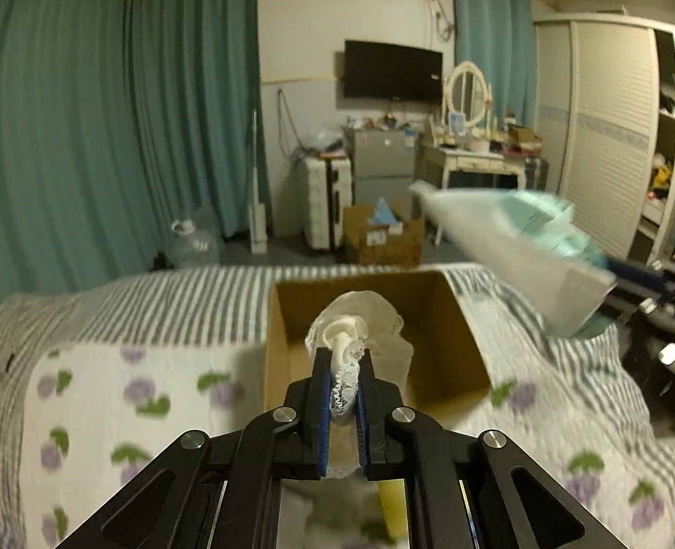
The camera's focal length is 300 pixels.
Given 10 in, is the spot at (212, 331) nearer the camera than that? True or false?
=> false
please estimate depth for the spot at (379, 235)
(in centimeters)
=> 159.0 cm
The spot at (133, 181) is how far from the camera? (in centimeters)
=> 157.9 cm
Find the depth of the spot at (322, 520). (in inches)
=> 9.5 in
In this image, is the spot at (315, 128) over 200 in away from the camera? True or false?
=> false
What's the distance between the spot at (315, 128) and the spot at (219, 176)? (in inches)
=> 30.2 in
